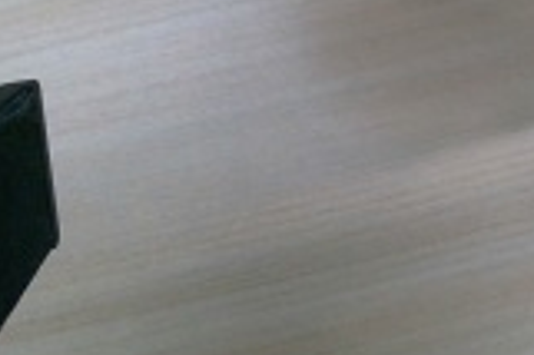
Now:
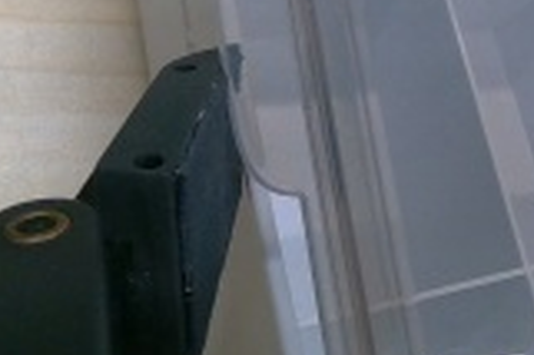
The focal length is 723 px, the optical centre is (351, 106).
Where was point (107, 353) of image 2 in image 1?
on the gripper
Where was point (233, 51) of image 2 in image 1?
moved
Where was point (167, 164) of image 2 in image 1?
on the gripper
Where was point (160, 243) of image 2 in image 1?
on the gripper
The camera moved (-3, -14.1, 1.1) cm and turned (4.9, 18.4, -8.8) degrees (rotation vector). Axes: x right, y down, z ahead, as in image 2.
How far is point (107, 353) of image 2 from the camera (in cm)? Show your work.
Match in image 1: it moves with the camera, so can't triangulate
Depth by eye ≈ 5.5 cm
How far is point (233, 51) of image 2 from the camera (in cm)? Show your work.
Match in image 1: it moved, so can't triangulate
Depth by eye ≈ 9.7 cm
